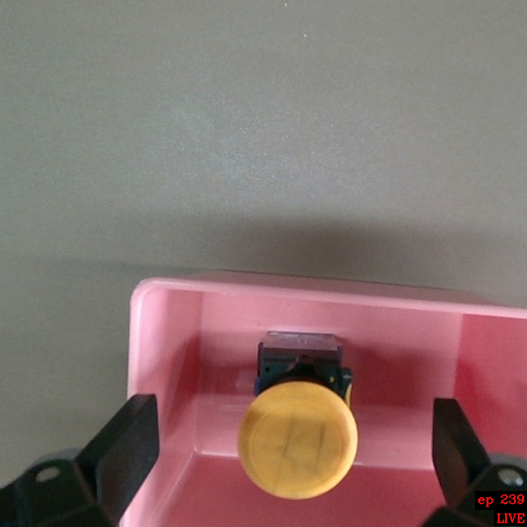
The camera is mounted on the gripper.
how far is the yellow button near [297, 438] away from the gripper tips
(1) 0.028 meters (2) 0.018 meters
2
